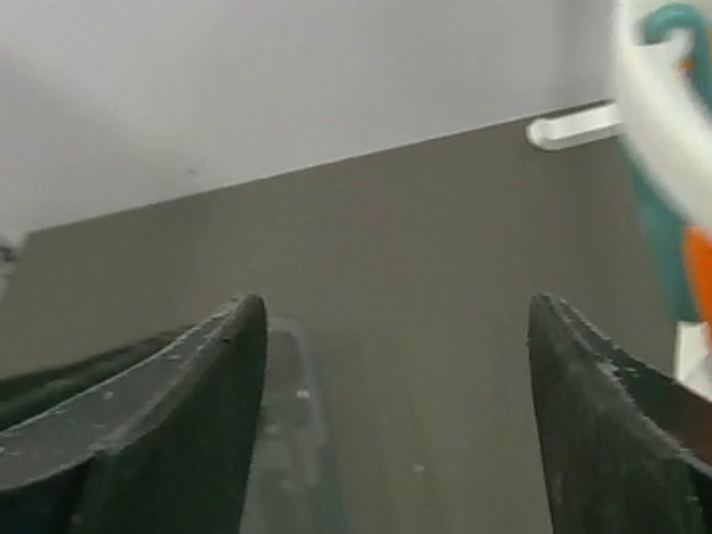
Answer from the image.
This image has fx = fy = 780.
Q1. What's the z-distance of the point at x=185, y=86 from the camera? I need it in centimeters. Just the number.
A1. 87.6

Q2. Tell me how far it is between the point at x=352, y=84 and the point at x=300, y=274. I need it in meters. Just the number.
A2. 0.220

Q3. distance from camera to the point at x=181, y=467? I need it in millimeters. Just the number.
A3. 97

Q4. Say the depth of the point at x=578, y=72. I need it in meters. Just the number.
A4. 0.822

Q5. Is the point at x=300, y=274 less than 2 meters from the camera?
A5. Yes

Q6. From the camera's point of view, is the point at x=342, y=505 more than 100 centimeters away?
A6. No

